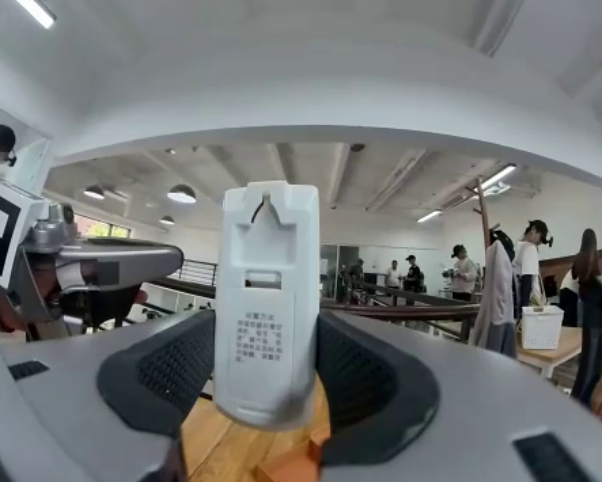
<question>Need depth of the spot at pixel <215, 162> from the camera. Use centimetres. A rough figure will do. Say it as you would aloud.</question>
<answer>four hundred fifty-seven centimetres</answer>
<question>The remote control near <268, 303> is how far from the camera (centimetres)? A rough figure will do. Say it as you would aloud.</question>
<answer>nine centimetres</answer>
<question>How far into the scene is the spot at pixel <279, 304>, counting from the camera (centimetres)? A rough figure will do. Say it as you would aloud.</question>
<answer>ten centimetres</answer>
